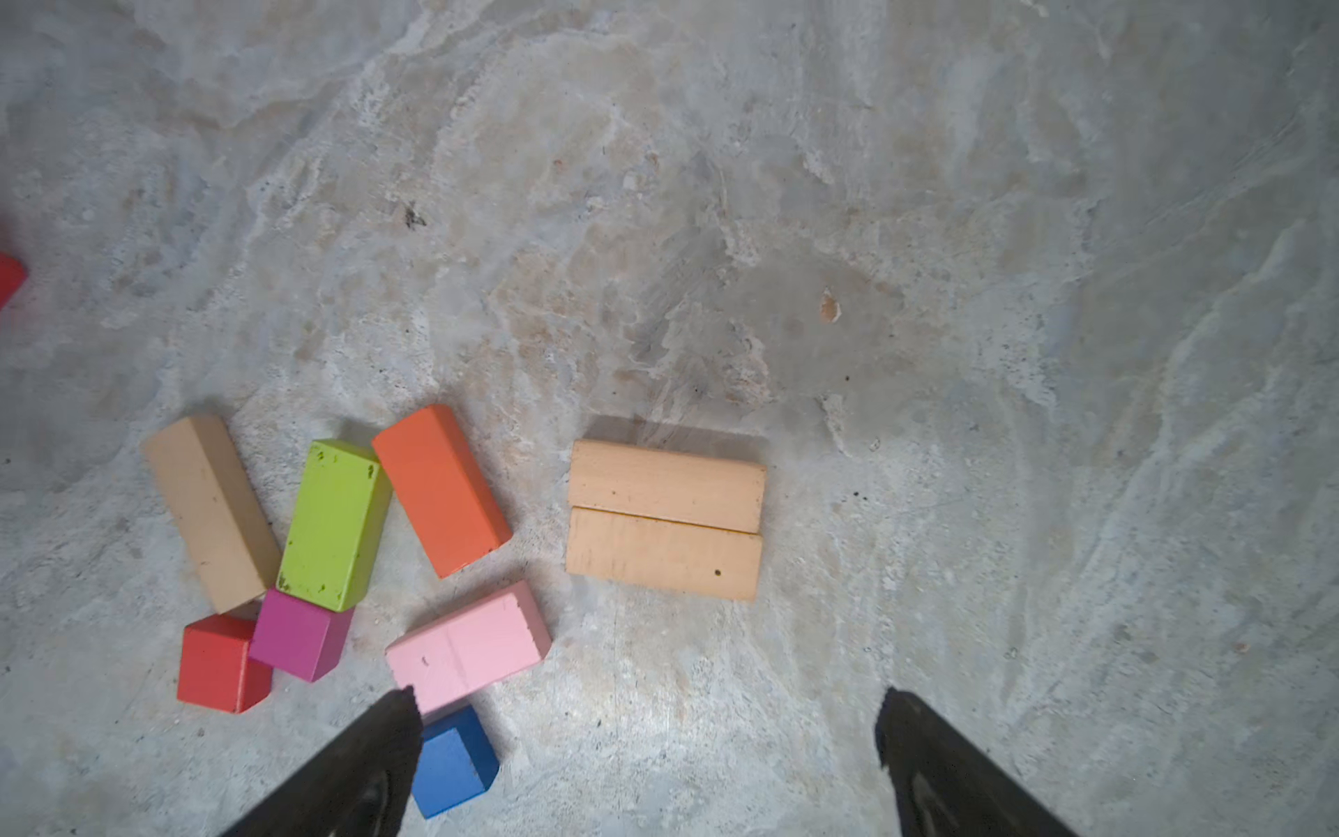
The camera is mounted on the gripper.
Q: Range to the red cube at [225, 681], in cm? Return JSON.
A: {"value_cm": 19.6}
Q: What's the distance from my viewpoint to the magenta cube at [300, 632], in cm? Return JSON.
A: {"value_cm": 19.3}
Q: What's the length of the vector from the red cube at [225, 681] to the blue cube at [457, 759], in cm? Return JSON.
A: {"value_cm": 10.4}
